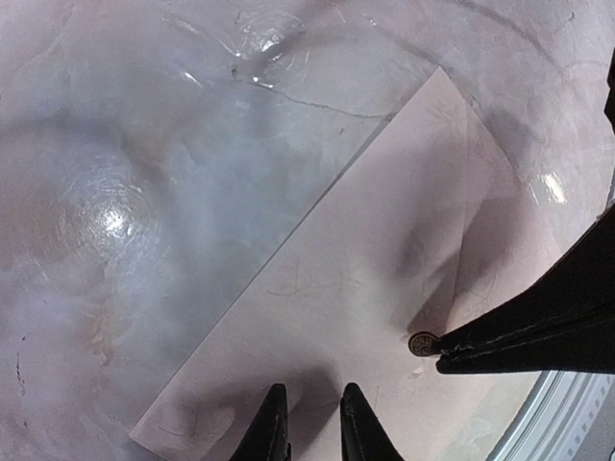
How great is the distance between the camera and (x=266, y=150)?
0.309ft

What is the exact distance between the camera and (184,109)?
0.086 m

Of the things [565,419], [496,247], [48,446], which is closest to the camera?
[48,446]

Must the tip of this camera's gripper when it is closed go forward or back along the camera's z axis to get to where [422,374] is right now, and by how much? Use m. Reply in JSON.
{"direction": "forward", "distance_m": 0.019}

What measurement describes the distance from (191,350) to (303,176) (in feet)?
0.194

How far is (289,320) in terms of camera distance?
3.81 inches

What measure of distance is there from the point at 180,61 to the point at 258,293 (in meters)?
0.071

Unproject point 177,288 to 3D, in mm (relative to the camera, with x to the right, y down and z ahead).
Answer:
(-35, 16, 86)

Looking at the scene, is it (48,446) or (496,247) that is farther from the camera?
(496,247)

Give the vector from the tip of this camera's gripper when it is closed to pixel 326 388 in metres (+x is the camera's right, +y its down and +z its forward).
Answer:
(0.004, 0.000, 0.007)

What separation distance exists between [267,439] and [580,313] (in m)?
0.071

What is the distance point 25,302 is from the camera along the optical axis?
0.071 meters

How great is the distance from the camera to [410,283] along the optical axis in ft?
0.362

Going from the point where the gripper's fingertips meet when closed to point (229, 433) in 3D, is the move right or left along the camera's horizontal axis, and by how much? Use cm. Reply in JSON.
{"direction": "left", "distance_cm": 2.6}

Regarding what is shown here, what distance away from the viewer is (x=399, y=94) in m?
0.109

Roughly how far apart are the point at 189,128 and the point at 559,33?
23.5 cm

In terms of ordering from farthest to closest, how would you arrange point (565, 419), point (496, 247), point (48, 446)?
point (565, 419)
point (496, 247)
point (48, 446)

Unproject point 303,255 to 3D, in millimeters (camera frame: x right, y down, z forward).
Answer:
(-2, 7, 98)

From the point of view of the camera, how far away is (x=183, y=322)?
8.7 centimetres

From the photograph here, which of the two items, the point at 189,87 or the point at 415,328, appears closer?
the point at 189,87

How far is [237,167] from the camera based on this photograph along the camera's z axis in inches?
3.60

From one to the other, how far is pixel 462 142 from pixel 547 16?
145mm

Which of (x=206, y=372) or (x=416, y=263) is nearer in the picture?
(x=206, y=372)

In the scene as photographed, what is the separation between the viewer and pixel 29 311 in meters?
0.071

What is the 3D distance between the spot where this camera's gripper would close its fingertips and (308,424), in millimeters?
13

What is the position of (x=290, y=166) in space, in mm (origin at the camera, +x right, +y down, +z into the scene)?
(-5, -19, 97)

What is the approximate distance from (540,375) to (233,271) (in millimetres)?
168
